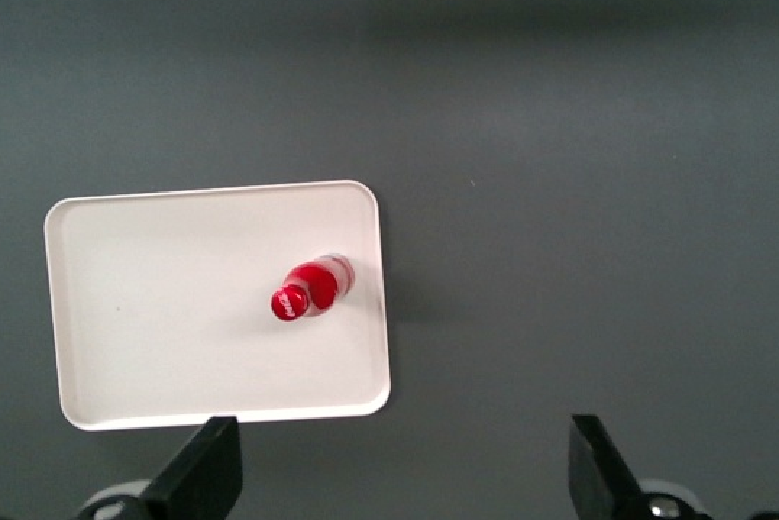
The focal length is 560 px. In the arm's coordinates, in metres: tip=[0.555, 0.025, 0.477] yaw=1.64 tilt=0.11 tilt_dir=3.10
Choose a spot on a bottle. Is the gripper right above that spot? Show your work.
Bottle: at (319, 283)
Where the gripper would land: (423, 273)
Error right in the picture ≈ -0.088 m
Error up in the picture ≈ 0.006 m
Picture right, in the arm's axes = (cos(yaw), sin(yaw)) = (cos(1.64), sin(1.64)) = (-0.069, 0.998)
Picture up, in the arm's axes = (-sin(yaw), cos(yaw)) = (-0.998, -0.069)
Move = error right × picture right + error up × picture up = -0.088 × (-0.069, 0.998) + 0.006 × (-0.998, -0.069) = (0.000, -0.088) m
New position = tip + move = (0.555, 0.025) + (0.000, -0.088) = (0.555, -0.063) m
Distance to move = √(0.000² + (-0.088)²) = 0.088 m
Lined up (within 0.02 m)? 0.088 ≥ 0.02, so no
